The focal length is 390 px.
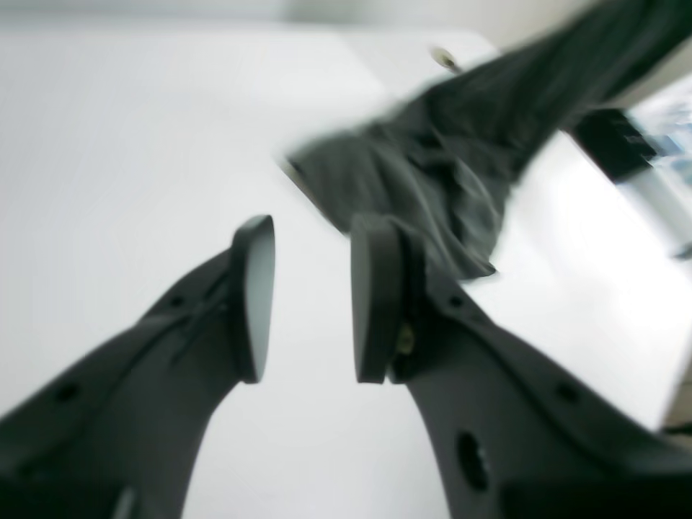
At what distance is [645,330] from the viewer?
1.813 feet

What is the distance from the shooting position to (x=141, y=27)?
1.385 ft

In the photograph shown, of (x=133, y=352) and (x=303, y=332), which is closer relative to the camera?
(x=133, y=352)

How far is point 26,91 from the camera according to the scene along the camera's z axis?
1.047 ft

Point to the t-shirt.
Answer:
[431,173]

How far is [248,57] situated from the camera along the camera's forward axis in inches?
18.68

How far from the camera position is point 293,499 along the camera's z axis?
0.853ft

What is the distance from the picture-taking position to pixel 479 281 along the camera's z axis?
0.449 meters

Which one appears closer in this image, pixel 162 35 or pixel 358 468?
pixel 358 468

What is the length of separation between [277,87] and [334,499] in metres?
0.429

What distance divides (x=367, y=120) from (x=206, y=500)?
444 mm

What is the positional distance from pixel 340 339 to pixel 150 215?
188mm

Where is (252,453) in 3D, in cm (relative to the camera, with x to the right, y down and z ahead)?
(-6.4, 13.2, 26.1)

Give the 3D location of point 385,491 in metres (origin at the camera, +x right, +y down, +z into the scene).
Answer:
(0.029, 0.173, 0.290)

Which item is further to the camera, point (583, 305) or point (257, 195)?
point (583, 305)

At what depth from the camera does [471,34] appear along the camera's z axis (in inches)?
32.49

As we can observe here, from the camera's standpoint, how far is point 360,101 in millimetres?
530

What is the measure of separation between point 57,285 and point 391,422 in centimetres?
26.7
